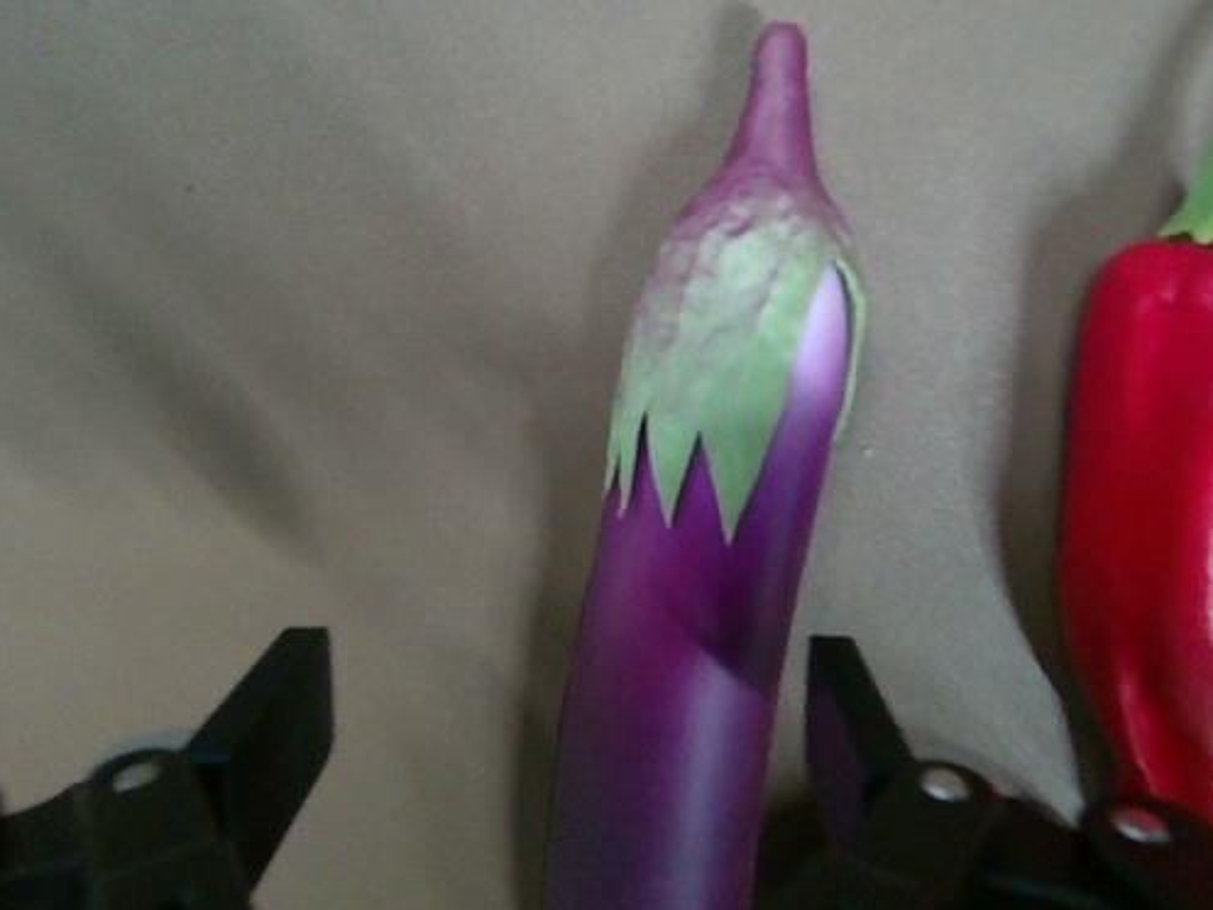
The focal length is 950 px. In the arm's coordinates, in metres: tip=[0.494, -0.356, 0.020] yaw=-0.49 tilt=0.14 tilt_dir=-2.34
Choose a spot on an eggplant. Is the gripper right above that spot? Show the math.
Eggplant: pixel (695, 654)
Where the gripper would land: (569, 701)
Error right in the picture ~ 0.022 m
Error up in the picture ~ 0.018 m
Picture right, in the arm's axes = (cos(yaw), sin(yaw)) = (cos(-0.49), sin(-0.49)) = (0.882, -0.471)
Picture up, in the arm's axes = (-sin(yaw), cos(yaw)) = (0.471, 0.882)
Move = error right * picture right + error up * picture up = 0.022 * (0.882, -0.471) + 0.018 * (0.471, 0.882) = (0.028, 0.006) m
Goal = tip + move = (0.494, -0.356) + (0.028, 0.006) = (0.522, -0.350) m
Length of the move = sqrt(0.028**2 + 0.006**2) = 0.029 m
Lined up (within 0.02 m)? 0.029 >= 0.02, so no
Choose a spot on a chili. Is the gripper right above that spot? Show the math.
Chili: pixel (1209, 529)
Where the gripper would land: (569, 701)
Error right in the picture ~ 0.100 m
Error up in the picture ~ 0.035 m
Picture right, in the arm's axes = (cos(yaw), sin(yaw)) = (cos(-0.49), sin(-0.49)) = (0.882, -0.471)
Picture up, in the arm's axes = (-sin(yaw), cos(yaw)) = (0.471, 0.882)
Move = error right * picture right + error up * picture up = 0.100 * (0.882, -0.471) + 0.035 * (0.471, 0.882) = (0.105, -0.016) m
Goal = tip + move = (0.494, -0.356) + (0.105, -0.016) = (0.599, -0.372) m
Length of the move = sqrt(0.105**2 + (-0.016)**2) = 0.106 m
Lined up (within 0.02 m)? 0.106 >= 0.02, so no
